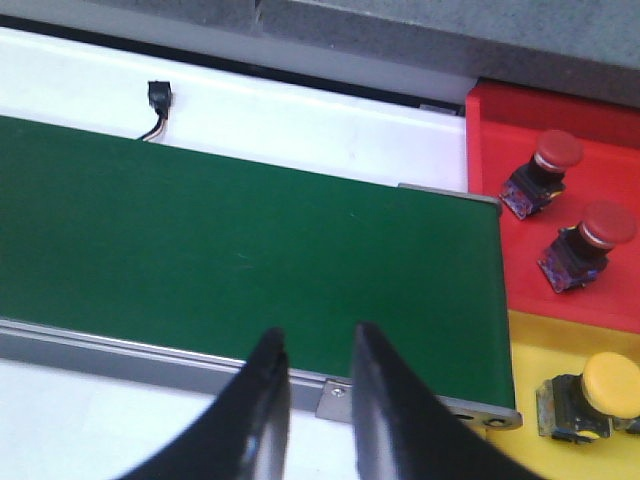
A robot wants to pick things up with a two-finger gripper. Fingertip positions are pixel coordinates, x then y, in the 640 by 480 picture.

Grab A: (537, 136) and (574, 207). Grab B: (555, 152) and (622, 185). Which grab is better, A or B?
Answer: A

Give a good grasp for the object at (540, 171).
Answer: [[511, 152], [576, 189]]

